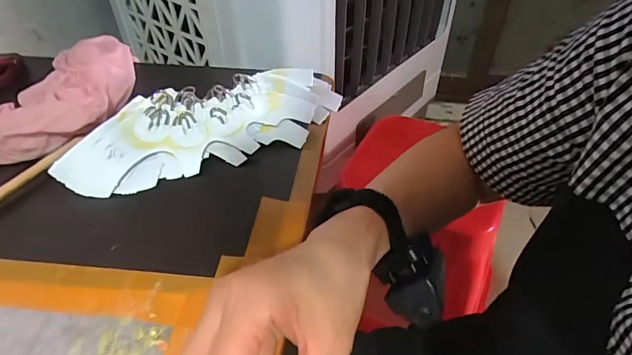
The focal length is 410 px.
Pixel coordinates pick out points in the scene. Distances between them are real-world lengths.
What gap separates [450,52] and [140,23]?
34.97 inches

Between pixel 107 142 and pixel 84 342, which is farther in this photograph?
pixel 107 142

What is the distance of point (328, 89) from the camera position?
1.518ft

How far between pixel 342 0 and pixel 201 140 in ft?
2.402

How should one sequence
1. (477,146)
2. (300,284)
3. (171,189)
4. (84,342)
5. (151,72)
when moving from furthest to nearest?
(151,72) > (171,189) > (477,146) > (84,342) > (300,284)

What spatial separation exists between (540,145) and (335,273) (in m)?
0.175

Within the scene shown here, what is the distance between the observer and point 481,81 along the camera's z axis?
1444mm

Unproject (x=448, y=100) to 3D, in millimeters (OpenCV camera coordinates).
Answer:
(434, -253, 1351)

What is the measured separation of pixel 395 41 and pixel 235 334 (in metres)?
0.953

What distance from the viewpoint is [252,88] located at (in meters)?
0.426

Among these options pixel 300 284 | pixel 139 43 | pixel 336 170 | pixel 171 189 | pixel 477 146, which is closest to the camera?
pixel 300 284

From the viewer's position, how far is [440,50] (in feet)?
3.350

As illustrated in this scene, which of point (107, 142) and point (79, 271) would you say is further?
point (107, 142)

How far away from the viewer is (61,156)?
368 millimetres

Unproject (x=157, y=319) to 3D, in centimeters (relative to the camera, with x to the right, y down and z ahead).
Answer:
(-11.1, 9.9, 27.9)

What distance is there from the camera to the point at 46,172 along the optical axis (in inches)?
14.14

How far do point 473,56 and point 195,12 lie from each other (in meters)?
1.037

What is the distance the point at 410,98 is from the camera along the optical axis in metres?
0.978

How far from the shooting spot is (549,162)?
29.0 centimetres

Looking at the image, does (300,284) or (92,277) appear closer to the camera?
(300,284)

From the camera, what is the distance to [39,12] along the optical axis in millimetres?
690

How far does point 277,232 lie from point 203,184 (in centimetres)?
9.7

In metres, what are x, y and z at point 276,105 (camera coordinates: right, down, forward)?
(-0.041, -0.075, 0.420)
